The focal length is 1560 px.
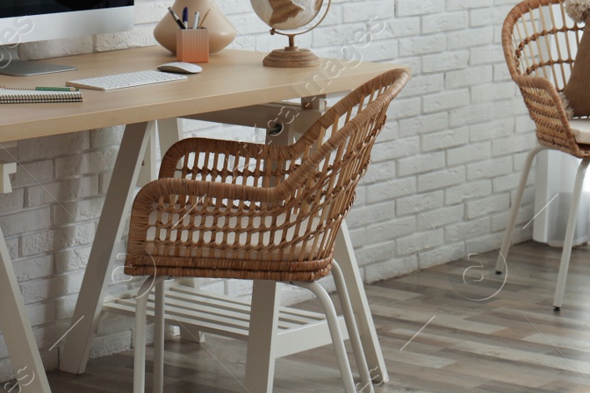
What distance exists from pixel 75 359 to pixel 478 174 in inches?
67.5

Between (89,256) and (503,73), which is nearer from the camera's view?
(89,256)

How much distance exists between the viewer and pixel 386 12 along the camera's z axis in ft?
14.8

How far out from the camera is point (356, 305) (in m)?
3.67

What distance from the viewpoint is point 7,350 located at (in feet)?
11.0

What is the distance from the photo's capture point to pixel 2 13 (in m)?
3.32

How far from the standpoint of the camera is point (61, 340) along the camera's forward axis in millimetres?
3761

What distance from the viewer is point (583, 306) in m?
4.29

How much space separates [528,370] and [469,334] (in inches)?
13.4

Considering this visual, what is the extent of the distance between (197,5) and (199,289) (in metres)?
0.77

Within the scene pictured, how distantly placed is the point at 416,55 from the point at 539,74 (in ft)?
1.32

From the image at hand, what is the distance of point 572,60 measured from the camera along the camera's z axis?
4.76 m

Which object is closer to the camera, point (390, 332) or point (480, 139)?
point (390, 332)

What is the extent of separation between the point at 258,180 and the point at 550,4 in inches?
69.8

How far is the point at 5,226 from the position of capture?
3619 millimetres

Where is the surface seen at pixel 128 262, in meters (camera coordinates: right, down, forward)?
(-0.31, 0.12, 2.96)

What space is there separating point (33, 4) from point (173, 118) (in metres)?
0.52

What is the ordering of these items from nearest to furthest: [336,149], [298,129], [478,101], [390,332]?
[336,149], [298,129], [390,332], [478,101]

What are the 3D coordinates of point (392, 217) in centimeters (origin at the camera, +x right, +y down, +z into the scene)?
(29, 6, 463)

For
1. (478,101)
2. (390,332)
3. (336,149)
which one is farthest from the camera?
(478,101)

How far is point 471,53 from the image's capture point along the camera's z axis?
4842 mm

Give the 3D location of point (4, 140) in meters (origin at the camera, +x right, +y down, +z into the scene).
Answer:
(-0.51, -0.10, 2.72)

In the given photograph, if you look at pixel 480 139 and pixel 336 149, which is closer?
pixel 336 149
